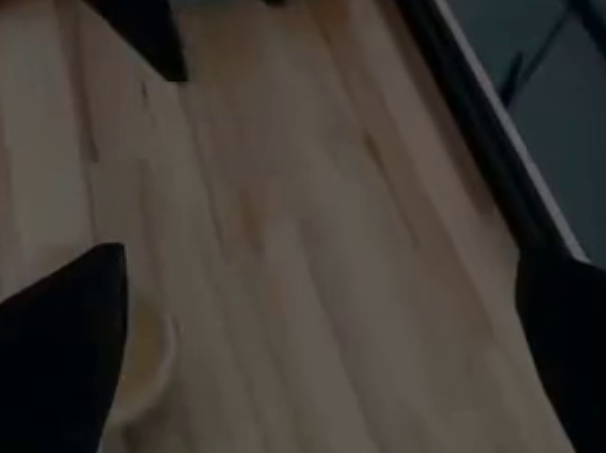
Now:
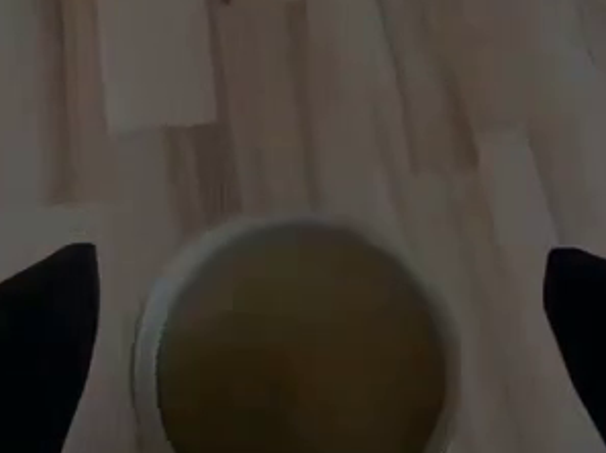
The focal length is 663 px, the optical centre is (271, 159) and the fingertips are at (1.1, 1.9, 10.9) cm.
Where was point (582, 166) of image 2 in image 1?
[333, 241]
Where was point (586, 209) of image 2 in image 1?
[336, 268]
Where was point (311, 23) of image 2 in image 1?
[152, 170]
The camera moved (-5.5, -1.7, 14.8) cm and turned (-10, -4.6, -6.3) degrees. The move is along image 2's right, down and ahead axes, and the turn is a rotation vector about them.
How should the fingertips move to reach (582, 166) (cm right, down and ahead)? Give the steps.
In image 1: (333, 241)
Lens distortion: small
With the camera's turn undone = (333, 241) rotated by (10, 4.6, 6.3) degrees = (384, 135)
Shift in x = 384 - 582 = -198 px
Pixels from centre = 384 - 271 = 113 px
Depth = (focal length × move right - pixels from centre × move ahead) / shift = (663 × (-5.5) - 113 × 14.8) / (-198) = (-3646.5 - 1672.4) / (-198) = -5318.9 / (-198) = 26.9 cm
Right of the camera = (x - centre x) × depth / focal length = (582 - 271) × 26.9 / 663 = 12.6 cm
Down from the camera = (y - centre y) × depth / focal length = (166 - 159) × 26.9 / 663 = 0.3 cm
From the fingertips = (right, down, depth) - fingertips = (12.6, 0.3, 26.9) - (1.1, 1.9, 10.9) = (11.5, -1.6, 16.0) cm
Between the fingers? no
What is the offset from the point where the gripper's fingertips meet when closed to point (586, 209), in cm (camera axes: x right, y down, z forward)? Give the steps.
In image 1: (336, 268)
Lens distortion: small
With the camera's turn undone = (336, 268) rotated by (10, 4.6, 6.3) degrees = (383, 161)
Shift in x = 383 - 586 = -203 px
Pixels from centre = 383 - 271 = 112 px
Depth = (focal length × move right - pixels from centre × move ahead) / shift = (663 × (-5.5) - 112 × 14.8) / (-203) = (-3646.5 - 1657.6) / (-203) = -5304.1 / (-203) = 26.1 cm
Right of the camera = (x - centre x) × depth / focal length = (586 - 271) × 26.1 / 663 = 12.4 cm
Down from the camera = (y - centre y) × depth / focal length = (209 - 159) × 26.1 / 663 = 2.0 cm
From the fingertips = (right, down, depth) - fingertips = (12.4, 2.0, 26.1) - (1.1, 1.9, 10.9) = (11.3, 0.1, 15.2) cm
Between the fingers? no
